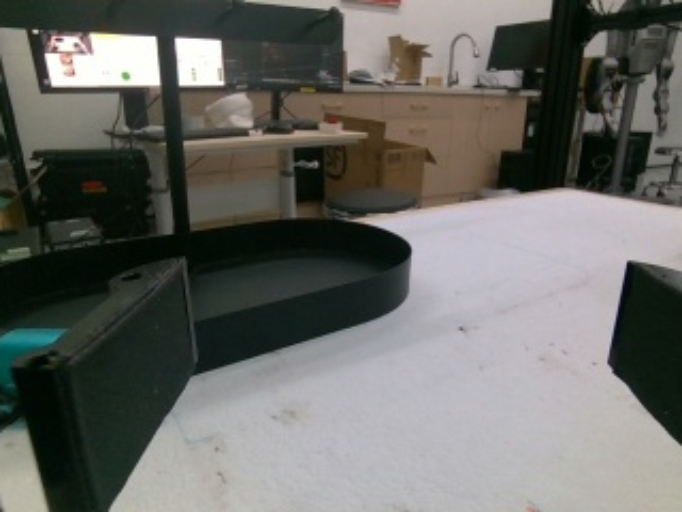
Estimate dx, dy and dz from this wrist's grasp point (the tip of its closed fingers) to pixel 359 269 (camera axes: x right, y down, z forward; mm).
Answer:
(2, 4, 269)

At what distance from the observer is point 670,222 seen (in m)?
0.529

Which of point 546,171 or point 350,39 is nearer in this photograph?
point 546,171

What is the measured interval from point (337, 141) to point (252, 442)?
1.644m

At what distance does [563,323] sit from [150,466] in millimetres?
247

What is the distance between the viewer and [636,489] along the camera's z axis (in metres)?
0.166

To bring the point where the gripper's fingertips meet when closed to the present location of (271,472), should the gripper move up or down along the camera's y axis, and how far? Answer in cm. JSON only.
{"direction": "down", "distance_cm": 7.5}

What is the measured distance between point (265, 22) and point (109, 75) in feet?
4.657

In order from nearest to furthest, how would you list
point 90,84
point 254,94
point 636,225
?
point 636,225, point 90,84, point 254,94

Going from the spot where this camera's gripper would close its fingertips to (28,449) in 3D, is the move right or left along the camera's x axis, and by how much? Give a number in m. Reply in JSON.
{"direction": "left", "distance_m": 0.139}

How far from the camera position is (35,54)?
4.463 ft

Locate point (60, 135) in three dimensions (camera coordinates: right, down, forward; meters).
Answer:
(-1.566, -0.675, 2.626)

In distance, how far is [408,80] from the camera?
3.138 meters

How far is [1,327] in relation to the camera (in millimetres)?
282

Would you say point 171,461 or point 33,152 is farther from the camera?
point 33,152

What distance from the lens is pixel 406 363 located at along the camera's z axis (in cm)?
24.9

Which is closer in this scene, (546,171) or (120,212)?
(546,171)

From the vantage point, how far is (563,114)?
1394 millimetres

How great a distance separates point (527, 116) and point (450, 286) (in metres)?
3.651

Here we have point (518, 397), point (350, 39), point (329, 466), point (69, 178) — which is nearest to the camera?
point (329, 466)

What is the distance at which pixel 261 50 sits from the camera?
6.099 feet

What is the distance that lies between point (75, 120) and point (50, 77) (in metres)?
1.401

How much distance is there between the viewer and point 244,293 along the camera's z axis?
1.101 feet

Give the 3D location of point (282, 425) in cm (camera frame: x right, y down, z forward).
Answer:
(-2.5, 7.4, 20.4)

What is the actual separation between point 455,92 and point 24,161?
104.23 inches

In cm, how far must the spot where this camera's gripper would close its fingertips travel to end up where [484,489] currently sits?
10.4

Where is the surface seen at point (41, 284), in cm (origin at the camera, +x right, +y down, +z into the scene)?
(-20.3, 2.0, 31.8)
